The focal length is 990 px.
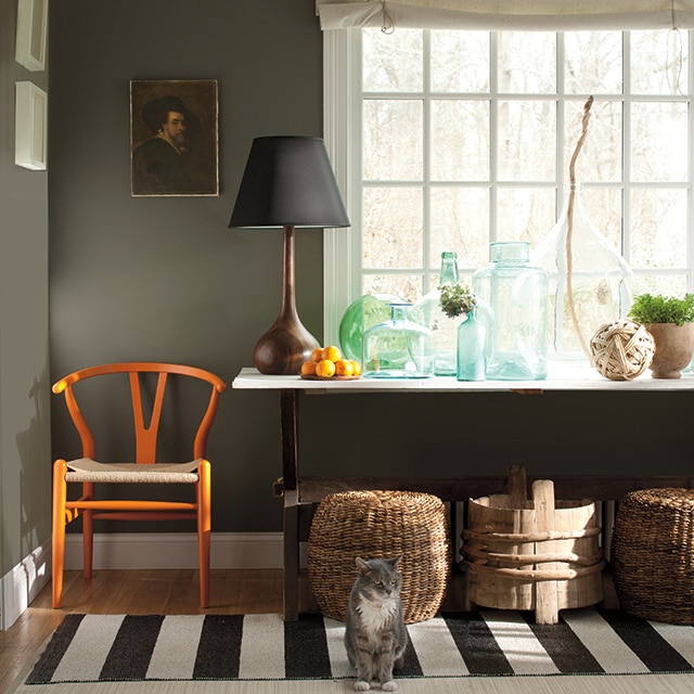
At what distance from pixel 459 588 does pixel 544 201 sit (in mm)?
1604

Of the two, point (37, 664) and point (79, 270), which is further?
point (79, 270)

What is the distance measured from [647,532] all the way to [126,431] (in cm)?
209

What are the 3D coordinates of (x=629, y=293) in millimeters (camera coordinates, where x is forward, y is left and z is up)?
(3832, -1096, 208)

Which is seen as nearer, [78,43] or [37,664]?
[37,664]

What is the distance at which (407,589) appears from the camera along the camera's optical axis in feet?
10.9

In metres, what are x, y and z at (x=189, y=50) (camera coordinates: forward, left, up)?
(3.98, 0.64, 1.20)

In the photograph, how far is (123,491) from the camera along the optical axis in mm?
4121

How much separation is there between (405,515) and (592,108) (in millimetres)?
1912

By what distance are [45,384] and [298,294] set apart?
1.08m

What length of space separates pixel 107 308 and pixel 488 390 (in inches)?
62.3

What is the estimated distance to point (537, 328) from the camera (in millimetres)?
3633

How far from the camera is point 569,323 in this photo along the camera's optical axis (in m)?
4.02

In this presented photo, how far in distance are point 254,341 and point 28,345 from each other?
34.9 inches

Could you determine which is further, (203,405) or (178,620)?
(203,405)

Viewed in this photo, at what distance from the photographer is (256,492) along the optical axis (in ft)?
13.5

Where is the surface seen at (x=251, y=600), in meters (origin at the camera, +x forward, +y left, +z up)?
(3.70, 0.36, -0.95)

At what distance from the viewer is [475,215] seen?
13.4 ft

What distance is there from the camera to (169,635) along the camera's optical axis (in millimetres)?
3260

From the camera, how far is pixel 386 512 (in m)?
3.28

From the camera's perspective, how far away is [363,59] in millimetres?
4027
